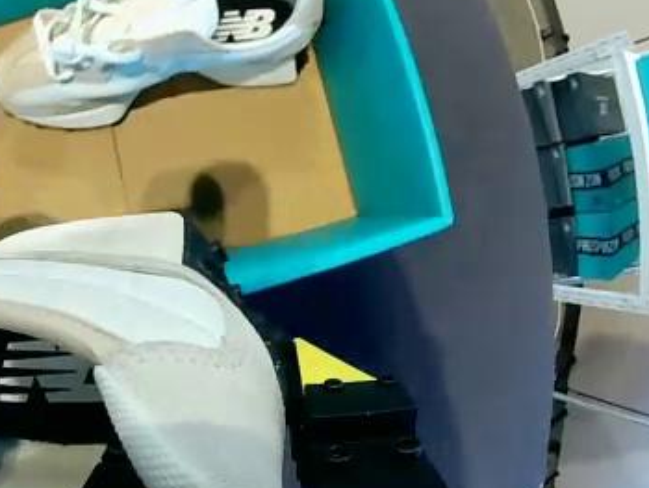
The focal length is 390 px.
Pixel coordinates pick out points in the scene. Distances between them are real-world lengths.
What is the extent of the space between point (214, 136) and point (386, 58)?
0.167m

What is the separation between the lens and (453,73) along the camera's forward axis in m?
0.440

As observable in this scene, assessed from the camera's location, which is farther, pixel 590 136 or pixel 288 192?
pixel 590 136

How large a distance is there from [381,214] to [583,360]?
6.315 ft

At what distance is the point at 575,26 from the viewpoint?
1539 millimetres

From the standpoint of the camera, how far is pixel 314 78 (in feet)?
1.198

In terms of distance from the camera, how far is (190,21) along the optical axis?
0.207 meters

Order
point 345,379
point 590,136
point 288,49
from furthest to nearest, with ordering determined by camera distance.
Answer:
1. point 590,136
2. point 288,49
3. point 345,379

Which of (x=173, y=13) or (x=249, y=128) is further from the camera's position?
(x=249, y=128)

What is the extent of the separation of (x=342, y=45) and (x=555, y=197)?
118.4 cm

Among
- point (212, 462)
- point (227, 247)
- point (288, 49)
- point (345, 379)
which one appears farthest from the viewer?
point (227, 247)

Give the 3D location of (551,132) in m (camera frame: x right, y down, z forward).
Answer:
(0.791, -0.347, 1.137)

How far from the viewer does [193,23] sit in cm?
20.8

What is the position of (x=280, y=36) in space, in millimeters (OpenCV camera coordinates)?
(-29, -153, 258)

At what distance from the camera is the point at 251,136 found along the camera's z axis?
1.132 feet

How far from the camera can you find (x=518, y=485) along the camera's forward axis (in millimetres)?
560

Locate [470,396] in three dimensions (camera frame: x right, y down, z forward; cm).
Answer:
(20.1, 20.7, 47.6)

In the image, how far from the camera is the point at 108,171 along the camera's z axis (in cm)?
29.7

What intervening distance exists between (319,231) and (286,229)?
0.113 ft

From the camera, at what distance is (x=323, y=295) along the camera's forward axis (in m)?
0.386

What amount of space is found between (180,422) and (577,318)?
2131 millimetres

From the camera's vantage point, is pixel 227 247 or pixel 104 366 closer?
pixel 104 366

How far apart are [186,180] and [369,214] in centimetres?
17.1
